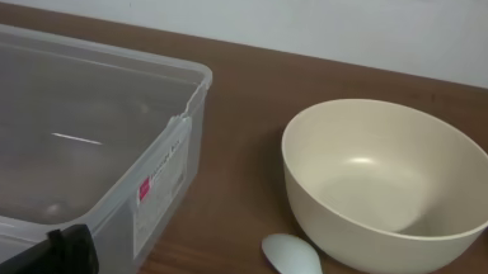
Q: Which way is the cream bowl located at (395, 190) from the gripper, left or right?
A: The answer is right.
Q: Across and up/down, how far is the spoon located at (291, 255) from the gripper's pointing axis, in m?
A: The in-plane displacement from the gripper axis to the spoon located at (291, 255) amounts to 0.003 m left and 0.154 m down.
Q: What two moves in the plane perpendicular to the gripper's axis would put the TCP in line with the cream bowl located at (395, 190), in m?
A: Go 0.090 m right and 0.164 m down.
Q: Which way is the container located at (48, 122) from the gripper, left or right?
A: The answer is left.
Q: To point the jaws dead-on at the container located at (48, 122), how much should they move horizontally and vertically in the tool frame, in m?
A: It's 0.230 m left and 0.109 m down in the gripper's frame.
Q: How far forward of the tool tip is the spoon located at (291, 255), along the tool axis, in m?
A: The spoon located at (291, 255) is 0.148 m ahead.
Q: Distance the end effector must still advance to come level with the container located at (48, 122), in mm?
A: 262 mm in the pointing direction.
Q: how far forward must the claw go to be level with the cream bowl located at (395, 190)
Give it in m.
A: It's 0.235 m.
